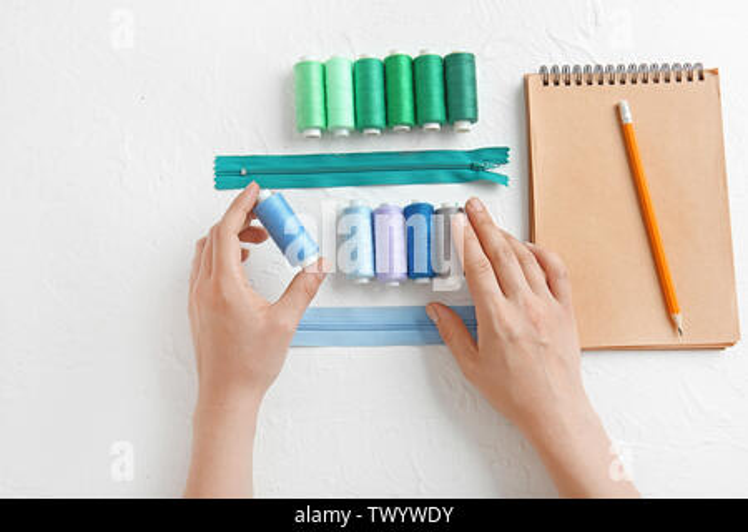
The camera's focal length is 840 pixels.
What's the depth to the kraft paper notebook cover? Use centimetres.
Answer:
62.8 cm from the camera.
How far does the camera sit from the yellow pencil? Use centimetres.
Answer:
62.2 cm, roughly.
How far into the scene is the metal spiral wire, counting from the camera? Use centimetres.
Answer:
63.7 cm from the camera.
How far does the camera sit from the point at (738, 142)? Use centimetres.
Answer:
Close to 64.2 cm.
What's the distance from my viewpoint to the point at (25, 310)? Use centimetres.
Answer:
64.1 cm.
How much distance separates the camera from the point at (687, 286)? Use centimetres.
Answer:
62.4 cm from the camera.
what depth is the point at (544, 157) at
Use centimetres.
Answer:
63.2 cm from the camera.
